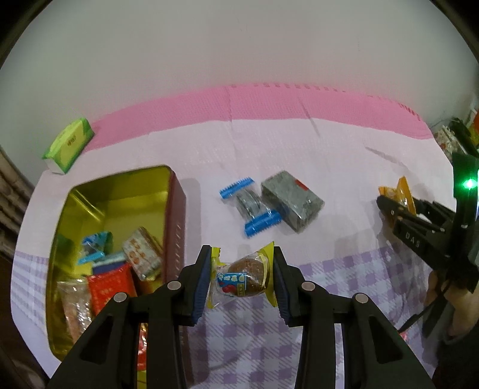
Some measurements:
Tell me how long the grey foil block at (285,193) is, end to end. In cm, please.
It measures roughly 6.3 centimeters.
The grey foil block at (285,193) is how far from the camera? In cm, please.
About 18.2 centimeters from the camera.
